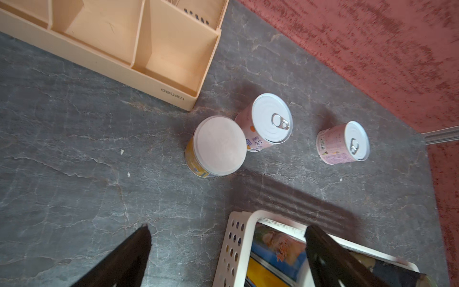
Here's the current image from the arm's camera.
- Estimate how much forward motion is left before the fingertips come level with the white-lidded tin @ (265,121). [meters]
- 0.164 metres
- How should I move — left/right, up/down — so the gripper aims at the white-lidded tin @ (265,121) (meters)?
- Right: 0.056 metres, up: 0.006 metres
